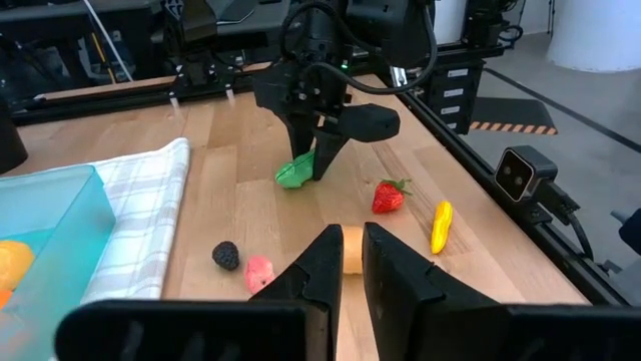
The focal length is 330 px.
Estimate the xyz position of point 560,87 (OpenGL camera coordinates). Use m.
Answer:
(1.895, 0.770, -2.568)

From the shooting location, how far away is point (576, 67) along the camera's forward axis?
115.89 inches

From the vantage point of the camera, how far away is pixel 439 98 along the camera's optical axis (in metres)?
0.72

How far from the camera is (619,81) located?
2.58 meters

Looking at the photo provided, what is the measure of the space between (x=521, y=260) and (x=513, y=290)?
0.04 metres

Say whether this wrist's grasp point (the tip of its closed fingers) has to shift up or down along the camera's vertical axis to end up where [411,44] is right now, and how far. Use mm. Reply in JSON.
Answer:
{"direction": "up", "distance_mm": 148}

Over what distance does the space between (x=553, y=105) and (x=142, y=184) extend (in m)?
2.74

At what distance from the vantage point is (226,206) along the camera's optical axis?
37.6 cm

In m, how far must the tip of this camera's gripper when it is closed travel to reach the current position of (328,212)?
0.25

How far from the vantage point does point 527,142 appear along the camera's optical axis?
1.95 m

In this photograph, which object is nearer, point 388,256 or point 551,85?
point 388,256

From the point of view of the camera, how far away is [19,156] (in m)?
0.49

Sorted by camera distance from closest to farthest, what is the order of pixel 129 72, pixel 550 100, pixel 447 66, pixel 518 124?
pixel 447 66, pixel 129 72, pixel 518 124, pixel 550 100

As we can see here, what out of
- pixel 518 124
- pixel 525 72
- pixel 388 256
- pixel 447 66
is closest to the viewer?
pixel 388 256

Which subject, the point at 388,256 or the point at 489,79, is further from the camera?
the point at 489,79

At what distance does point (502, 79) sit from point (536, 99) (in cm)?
42.5

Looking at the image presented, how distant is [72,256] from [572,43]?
3.83 meters

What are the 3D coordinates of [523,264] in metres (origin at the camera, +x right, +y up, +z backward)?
(0.176, -0.071, -0.284)

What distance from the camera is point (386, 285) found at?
7.6cm

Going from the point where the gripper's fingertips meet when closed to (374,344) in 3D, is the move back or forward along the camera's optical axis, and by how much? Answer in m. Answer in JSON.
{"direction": "forward", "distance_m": 0.128}

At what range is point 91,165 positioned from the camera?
330mm

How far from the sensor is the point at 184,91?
62.3cm

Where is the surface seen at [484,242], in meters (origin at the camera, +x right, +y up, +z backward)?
(0.153, -0.055, -0.307)

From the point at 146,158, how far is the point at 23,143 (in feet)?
0.73

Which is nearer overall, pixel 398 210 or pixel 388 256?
pixel 388 256

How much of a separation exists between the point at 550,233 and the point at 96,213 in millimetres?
441

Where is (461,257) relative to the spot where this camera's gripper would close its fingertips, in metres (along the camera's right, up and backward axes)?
(0.115, -0.047, -0.185)
